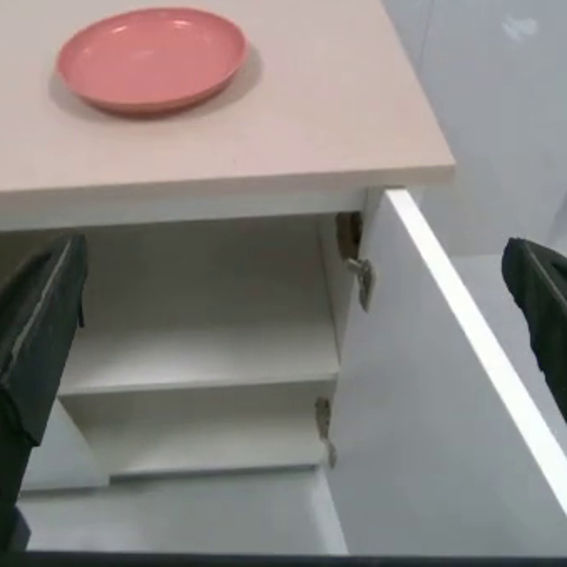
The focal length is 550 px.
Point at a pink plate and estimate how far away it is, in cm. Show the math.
Location: (154, 57)
Opposite edges: (57, 61), (243, 61)
Size in the image = 243 - 57 = 186 px
Actual size ~ 17.0 cm
Distance from the camera = focal length * actual size / size in the image = 550 * 17.0 / 186 = 50.3 cm
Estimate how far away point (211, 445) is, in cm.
97.1
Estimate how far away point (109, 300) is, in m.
0.817
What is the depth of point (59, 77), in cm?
52.6
